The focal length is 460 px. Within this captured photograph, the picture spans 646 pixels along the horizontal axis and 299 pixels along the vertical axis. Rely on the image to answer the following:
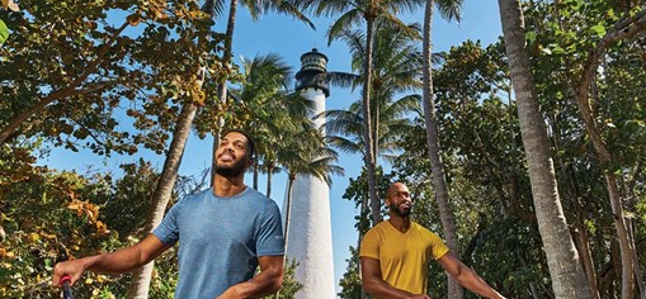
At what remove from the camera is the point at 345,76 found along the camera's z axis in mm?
21866

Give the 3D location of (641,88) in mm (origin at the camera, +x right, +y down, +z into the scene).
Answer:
(5185, -1002, 7191)

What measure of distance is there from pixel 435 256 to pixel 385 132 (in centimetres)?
2125

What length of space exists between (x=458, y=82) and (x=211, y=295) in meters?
10.5

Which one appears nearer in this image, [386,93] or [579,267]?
[579,267]

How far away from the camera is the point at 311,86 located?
131 ft

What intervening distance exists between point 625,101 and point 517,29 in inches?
136

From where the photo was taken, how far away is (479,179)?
1127 centimetres

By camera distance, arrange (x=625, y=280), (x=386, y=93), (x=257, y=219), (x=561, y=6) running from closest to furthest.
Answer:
1. (x=257, y=219)
2. (x=561, y=6)
3. (x=625, y=280)
4. (x=386, y=93)

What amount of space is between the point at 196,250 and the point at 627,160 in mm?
5997

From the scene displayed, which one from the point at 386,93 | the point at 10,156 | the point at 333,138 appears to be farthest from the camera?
the point at 333,138

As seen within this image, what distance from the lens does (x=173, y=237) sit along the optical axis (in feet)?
7.58

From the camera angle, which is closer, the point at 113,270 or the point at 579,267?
the point at 113,270

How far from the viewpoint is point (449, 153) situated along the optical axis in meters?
11.7

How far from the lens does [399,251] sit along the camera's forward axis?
10.1ft

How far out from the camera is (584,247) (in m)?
7.21

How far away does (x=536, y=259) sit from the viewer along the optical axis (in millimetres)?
9006

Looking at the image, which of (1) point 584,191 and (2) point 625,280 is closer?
(2) point 625,280

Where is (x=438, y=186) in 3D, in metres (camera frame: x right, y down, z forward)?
(2.57, 0.83, 10.14)

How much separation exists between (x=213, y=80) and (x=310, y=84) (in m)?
32.8

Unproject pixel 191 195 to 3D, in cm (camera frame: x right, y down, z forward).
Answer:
(-63, 22, 231)

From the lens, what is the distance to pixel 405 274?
3058mm

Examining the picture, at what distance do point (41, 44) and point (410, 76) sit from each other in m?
14.5
